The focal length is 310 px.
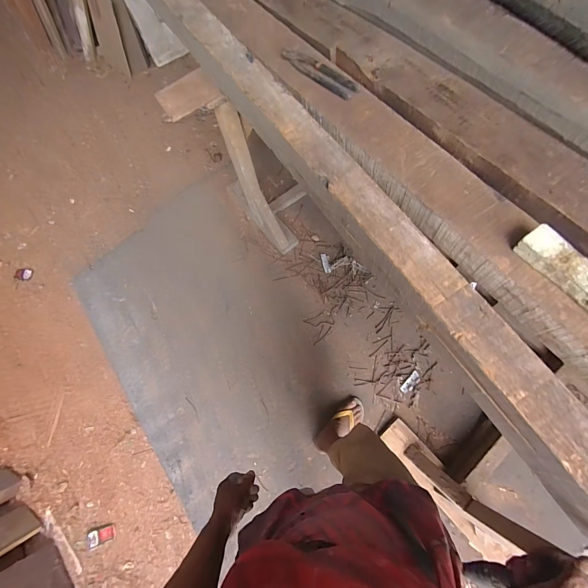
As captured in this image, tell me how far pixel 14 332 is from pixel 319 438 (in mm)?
1503

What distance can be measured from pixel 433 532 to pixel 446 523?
0.879 m

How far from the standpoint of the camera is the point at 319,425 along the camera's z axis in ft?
4.097

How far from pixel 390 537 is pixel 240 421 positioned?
0.972m

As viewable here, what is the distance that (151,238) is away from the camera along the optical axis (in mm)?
1577

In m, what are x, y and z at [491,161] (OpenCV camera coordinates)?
(0.348, -0.233, 0.546)

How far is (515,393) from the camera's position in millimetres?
402

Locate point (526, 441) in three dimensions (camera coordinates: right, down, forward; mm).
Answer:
(312, 198, 416)

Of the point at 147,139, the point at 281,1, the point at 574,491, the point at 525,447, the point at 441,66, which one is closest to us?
the point at 574,491

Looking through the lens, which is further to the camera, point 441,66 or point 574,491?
point 441,66

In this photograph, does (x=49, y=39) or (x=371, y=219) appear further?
(x=49, y=39)

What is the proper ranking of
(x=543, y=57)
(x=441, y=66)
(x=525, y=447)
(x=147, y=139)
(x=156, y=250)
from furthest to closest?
(x=147, y=139) → (x=156, y=250) → (x=441, y=66) → (x=543, y=57) → (x=525, y=447)

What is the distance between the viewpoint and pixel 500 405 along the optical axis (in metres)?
0.429

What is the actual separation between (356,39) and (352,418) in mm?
1173

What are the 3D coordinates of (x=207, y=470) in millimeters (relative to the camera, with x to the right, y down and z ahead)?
(-341, 699, 1222)

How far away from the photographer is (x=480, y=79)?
57.1 centimetres

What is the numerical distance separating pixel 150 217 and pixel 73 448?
1.108 metres

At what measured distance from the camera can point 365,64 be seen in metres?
0.667

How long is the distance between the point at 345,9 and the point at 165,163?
4.151 feet

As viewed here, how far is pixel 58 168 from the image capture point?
5.688 feet

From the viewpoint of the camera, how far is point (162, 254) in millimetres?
1544

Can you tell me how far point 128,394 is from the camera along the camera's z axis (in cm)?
134.6

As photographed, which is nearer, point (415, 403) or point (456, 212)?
point (456, 212)
